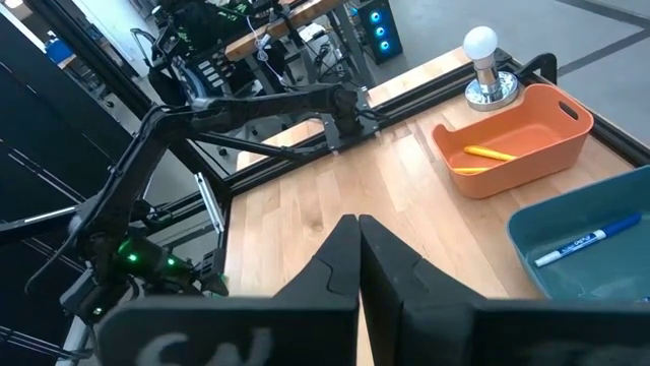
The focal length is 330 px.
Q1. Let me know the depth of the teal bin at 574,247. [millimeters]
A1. 418 millimeters

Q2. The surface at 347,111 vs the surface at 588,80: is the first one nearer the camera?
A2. yes

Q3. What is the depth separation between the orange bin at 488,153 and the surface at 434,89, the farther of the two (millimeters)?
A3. 200 millimeters

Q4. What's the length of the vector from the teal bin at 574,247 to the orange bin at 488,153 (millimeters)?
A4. 211 millimeters

